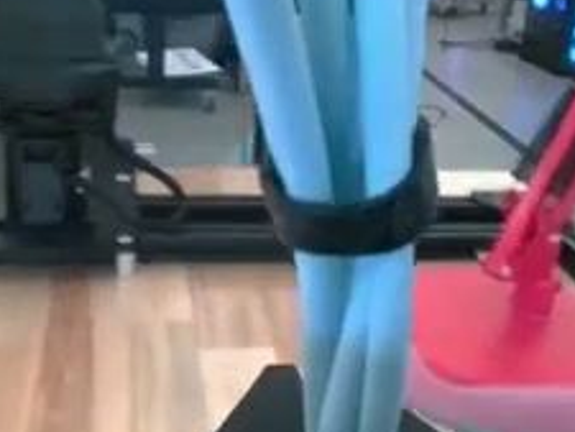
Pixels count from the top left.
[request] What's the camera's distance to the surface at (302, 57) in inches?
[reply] Roughly 2.6 inches.
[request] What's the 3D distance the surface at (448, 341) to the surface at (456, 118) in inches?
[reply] Roughly 142.6 inches.
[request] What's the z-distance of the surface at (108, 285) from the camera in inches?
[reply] Roughly 20.2 inches.
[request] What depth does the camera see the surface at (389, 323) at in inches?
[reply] Roughly 2.9 inches.
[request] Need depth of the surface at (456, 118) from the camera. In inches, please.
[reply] Roughly 155.7 inches.
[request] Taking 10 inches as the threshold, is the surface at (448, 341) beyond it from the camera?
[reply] Yes.
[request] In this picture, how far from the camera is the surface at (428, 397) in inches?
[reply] Roughly 14.9 inches.
